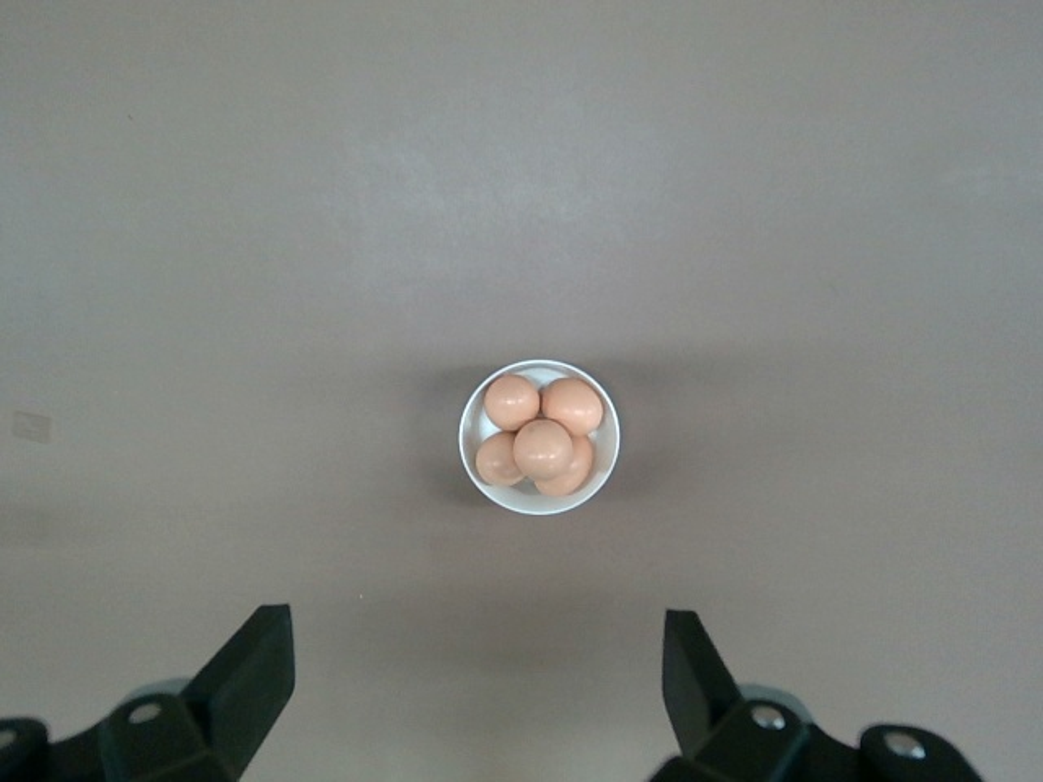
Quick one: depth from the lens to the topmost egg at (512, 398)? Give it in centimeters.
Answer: I'd estimate 46.0 centimeters.
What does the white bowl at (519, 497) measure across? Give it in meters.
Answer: Best guess: 0.120 meters.
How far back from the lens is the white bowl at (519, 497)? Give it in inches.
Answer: Somewhere near 19.4 inches.
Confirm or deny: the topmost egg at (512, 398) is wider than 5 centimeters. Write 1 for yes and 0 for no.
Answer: 0
